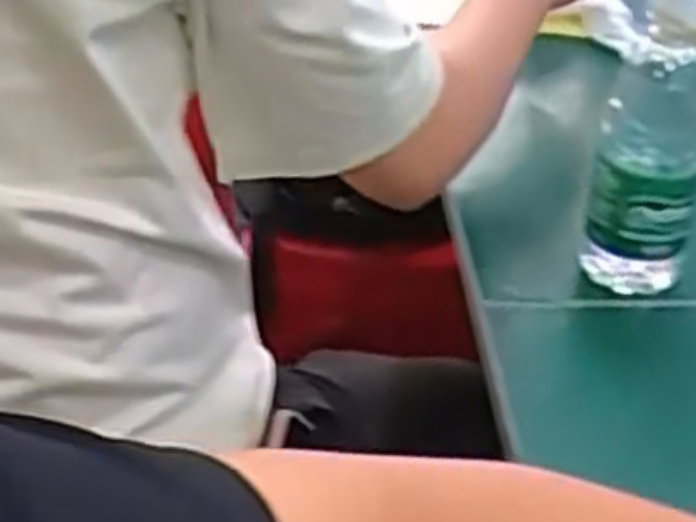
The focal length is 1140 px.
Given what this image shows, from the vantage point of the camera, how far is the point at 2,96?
20.13 inches

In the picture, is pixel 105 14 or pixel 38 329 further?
pixel 38 329

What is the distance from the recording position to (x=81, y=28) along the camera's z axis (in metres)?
0.494

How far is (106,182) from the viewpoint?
0.549 meters

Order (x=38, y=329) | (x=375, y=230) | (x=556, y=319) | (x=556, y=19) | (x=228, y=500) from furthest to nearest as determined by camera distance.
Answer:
(x=375, y=230) → (x=556, y=19) → (x=556, y=319) → (x=38, y=329) → (x=228, y=500)

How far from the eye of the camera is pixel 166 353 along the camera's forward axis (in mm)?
607

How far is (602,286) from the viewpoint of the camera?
66.0cm

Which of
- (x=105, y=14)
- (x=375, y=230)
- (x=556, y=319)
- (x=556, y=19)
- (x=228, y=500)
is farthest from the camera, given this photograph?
(x=375, y=230)

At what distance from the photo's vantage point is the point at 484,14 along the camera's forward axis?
751 mm

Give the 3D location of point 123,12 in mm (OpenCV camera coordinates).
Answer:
(-100, -111, 511)

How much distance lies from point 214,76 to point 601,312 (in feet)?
0.840

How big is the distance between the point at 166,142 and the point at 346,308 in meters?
0.626

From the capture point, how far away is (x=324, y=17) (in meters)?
0.572

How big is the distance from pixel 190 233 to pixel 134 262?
0.038 metres

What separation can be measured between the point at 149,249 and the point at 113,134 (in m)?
0.071

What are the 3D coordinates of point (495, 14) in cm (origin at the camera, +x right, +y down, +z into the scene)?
(9.8, -16.4, 74.9)

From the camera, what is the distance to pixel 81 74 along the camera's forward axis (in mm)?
512

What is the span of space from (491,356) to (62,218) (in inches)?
10.39

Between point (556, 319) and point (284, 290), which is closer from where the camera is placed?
point (556, 319)

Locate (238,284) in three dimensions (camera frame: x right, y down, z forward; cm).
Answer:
(-6.6, 1.4, 69.5)

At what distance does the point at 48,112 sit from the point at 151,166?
0.060 meters

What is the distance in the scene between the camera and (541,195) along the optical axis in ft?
2.551

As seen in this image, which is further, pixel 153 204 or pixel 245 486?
pixel 153 204
